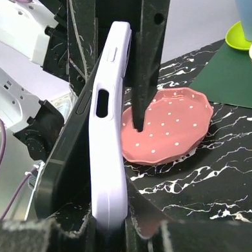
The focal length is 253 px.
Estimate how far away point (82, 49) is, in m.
0.17
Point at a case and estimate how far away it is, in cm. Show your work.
Location: (109, 128)
Edge pixels: (88, 125), (120, 126)
Span in the image = √((120 - 88)² + (126 - 125)²) = 32 px
Actual span ≈ 1.3 cm
Distance = focal length × actual span / span in the image = 253 × 1.3 / 32 = 10.3 cm
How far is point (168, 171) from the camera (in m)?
0.43
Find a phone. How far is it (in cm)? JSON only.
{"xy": [65, 160], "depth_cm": 9.3}
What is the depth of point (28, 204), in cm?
52.7
